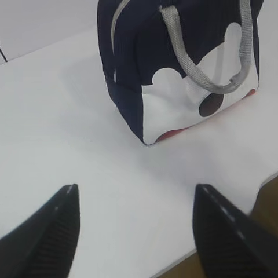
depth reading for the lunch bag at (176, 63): 34.2 centimeters.
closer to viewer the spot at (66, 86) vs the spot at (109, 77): The spot at (109, 77).
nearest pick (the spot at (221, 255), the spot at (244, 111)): The spot at (221, 255).
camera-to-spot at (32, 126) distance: 50.6 centimeters.
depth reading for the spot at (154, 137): 42.5 centimeters.
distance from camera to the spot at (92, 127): 48.5 centimeters.
